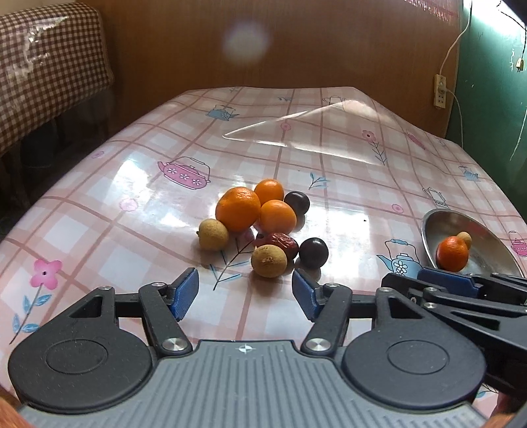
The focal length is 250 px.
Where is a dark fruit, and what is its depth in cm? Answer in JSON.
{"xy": [313, 252], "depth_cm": 17.4}
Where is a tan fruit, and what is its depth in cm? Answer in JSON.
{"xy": [267, 259], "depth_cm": 16.1}
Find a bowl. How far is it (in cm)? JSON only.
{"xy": [454, 222], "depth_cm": 21.0}
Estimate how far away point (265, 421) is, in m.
0.04
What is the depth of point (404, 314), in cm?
7.3
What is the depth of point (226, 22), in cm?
68.4
